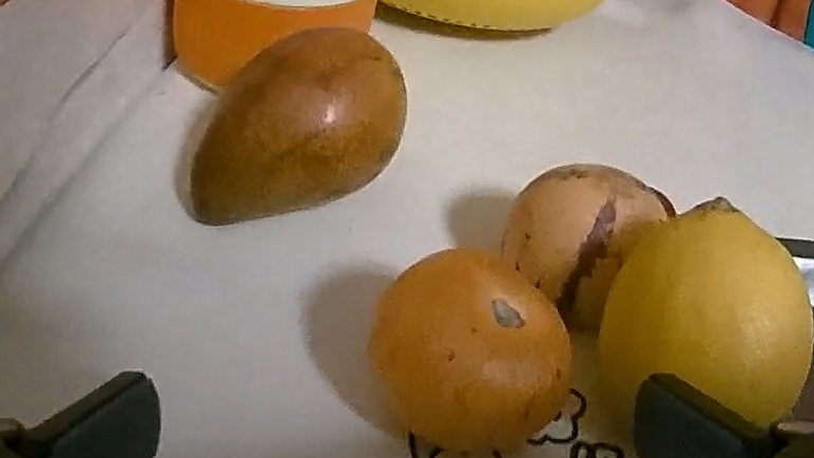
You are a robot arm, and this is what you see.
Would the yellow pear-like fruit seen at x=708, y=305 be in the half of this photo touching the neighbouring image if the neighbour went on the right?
Yes.

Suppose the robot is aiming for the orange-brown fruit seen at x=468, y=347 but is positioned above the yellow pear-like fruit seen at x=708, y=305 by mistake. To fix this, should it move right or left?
Left.

